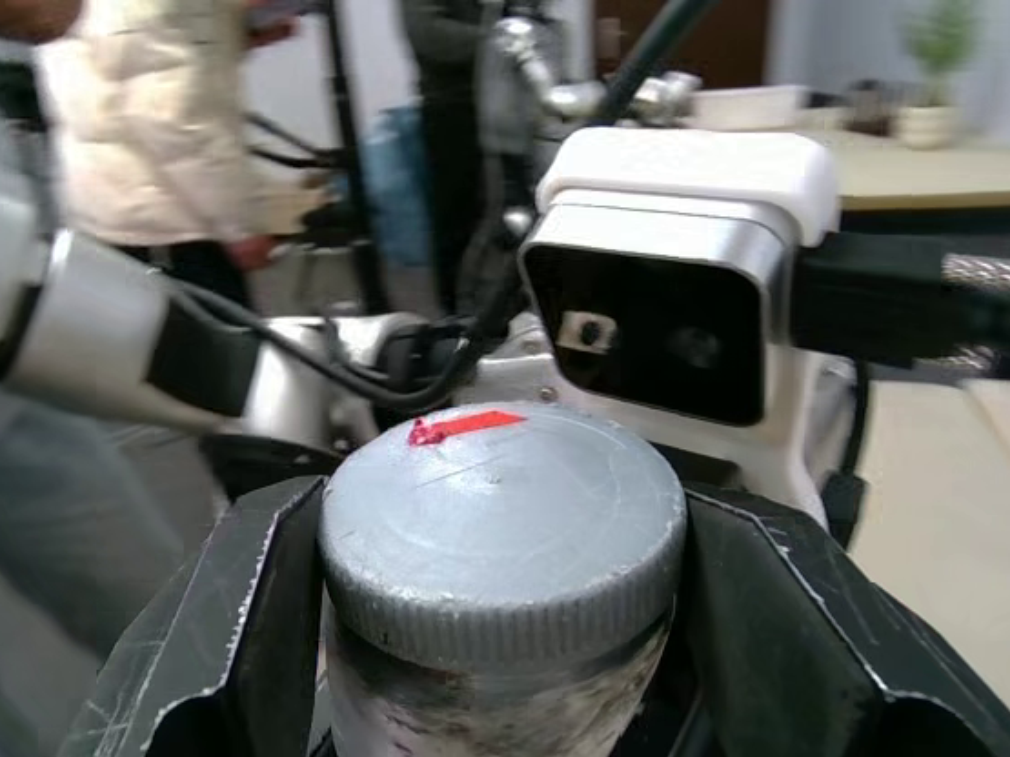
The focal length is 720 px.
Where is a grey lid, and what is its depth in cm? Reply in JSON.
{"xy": [515, 545], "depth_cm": 8.2}
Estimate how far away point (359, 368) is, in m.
0.266
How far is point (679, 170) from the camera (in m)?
0.111
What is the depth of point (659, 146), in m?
0.117
